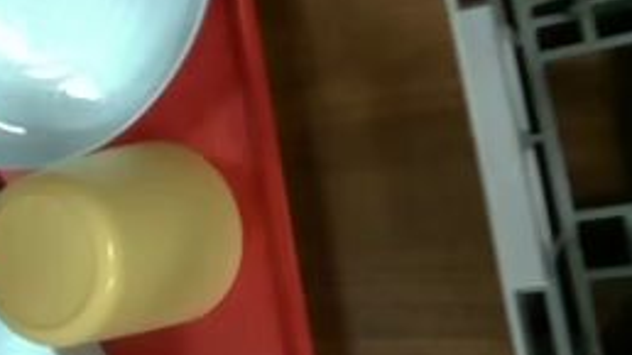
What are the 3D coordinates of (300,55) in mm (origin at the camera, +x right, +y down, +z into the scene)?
(-7, -48, 309)

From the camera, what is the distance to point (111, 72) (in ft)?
1.077

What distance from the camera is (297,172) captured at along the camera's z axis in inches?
12.30

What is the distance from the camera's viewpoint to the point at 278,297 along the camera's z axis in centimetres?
31.5

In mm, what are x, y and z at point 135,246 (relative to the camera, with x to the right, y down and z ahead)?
(-59, 22, 256)

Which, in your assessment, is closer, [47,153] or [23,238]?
[23,238]

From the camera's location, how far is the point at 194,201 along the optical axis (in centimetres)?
29.5

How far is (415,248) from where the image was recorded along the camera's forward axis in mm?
302

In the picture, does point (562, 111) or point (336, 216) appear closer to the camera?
point (562, 111)

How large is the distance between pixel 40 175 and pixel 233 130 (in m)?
0.089

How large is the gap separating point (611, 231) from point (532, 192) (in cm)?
8.5

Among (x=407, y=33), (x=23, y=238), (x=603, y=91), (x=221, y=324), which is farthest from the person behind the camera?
(x=221, y=324)

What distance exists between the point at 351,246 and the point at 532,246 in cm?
12.4

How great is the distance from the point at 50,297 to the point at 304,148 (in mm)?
114

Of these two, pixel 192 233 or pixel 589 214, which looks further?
pixel 192 233

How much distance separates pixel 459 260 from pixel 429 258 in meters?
0.010

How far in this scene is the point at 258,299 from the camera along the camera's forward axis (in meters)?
0.318

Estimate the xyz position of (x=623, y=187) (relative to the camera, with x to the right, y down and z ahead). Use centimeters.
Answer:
(9.8, 0.2, 27.7)

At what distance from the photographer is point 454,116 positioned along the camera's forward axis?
29.4 cm

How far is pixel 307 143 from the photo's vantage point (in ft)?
1.018

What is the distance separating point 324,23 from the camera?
305mm

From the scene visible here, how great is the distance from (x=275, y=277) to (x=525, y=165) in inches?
5.66

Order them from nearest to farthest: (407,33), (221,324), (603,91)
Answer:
(603,91) < (407,33) < (221,324)
